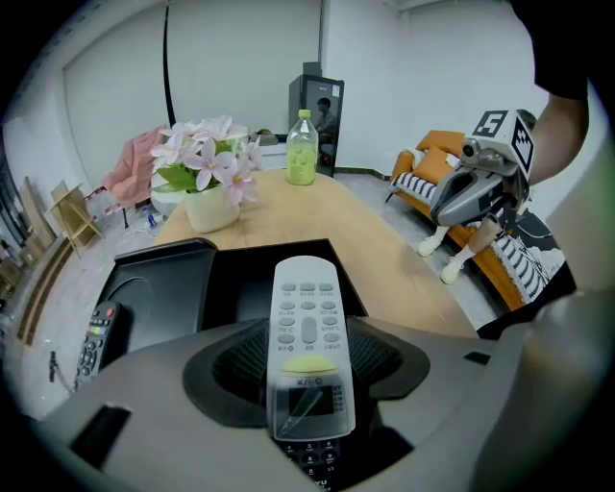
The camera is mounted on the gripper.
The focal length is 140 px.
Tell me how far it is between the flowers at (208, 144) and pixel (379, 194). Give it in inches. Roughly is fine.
Just about 70 in.
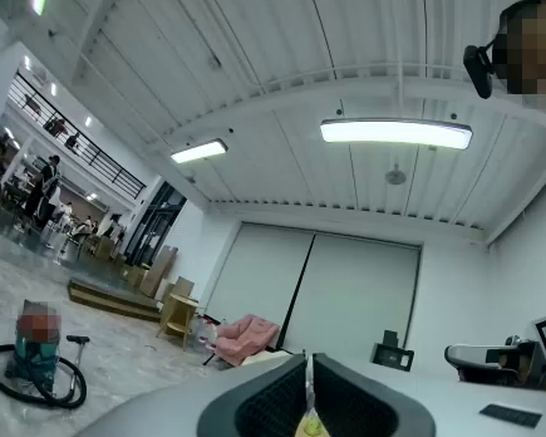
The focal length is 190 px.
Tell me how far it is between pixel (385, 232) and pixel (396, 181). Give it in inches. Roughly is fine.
Just about 44 in.
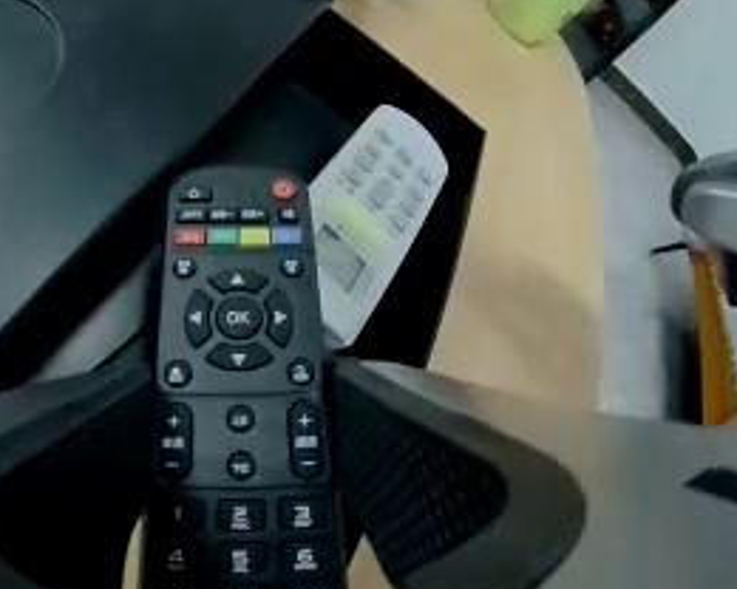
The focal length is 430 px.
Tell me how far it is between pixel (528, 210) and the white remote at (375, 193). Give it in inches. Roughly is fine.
Just about 8 in.
